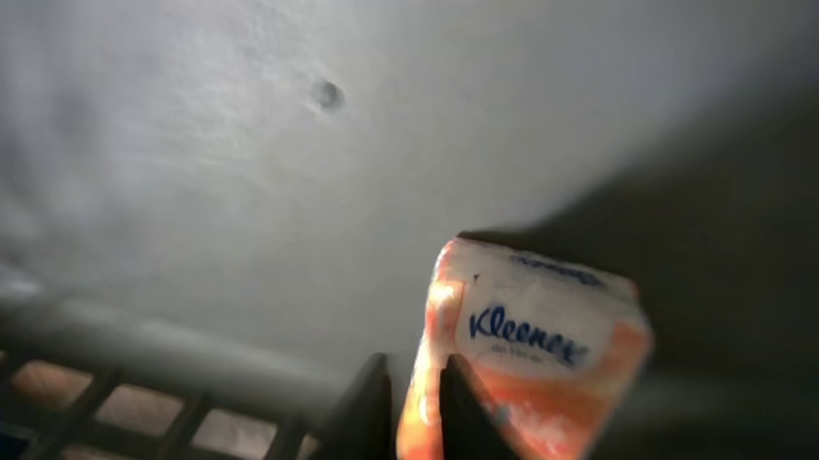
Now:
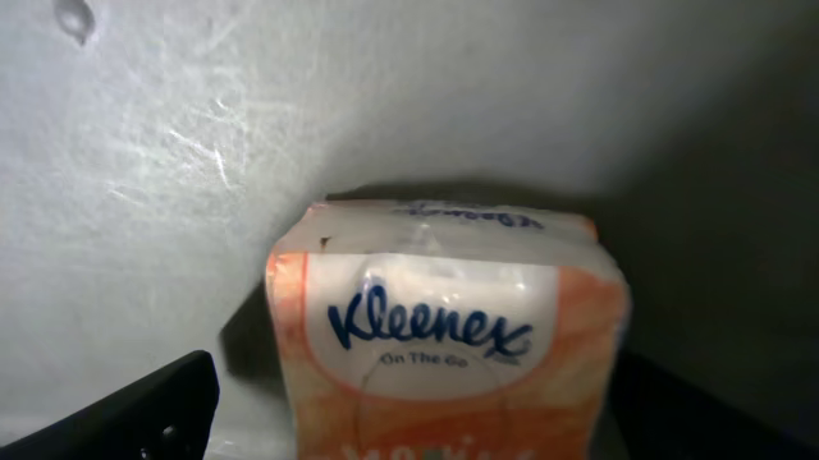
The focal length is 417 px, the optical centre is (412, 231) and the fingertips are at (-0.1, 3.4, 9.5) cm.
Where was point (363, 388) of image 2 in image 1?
[476, 361]
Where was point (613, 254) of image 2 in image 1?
[647, 313]
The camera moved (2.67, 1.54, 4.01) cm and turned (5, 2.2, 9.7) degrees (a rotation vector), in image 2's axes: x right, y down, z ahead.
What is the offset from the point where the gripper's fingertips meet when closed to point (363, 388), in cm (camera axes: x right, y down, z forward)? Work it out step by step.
In image 1: (476, 361)
Lens distortion: small
With the camera's turn undone = (476, 361) rotated by (-5, -2.2, -9.7) degrees = (486, 389)
Parallax in x = 486 − 363 = 123 px
Pixels from centre = 486 − 412 = 74 px
Depth = (focal length × move right − pixels from centre × move ahead) / parallax = (417 × 2.67 − 74 × 4.01) / 123 = (1113.39 − 296.74) / 123 = 816.65 / 123 = 6.6 cm
Right of the camera = (x − centre x) × depth / focal length = (363 − 412) × 6.6 / 417 = -0.8 cm
Down from the camera = (y − centre y) × depth / focal length = (388 − 231) × 6.6 / 417 = 2.5 cm
Offset = (right, down, depth) − fingertips = (-0.8, 2.5, 6.6) − (-0.1, 3.4, 9.5) = (-0.7, -0.9, -2.9) cm
Between the fingers? no
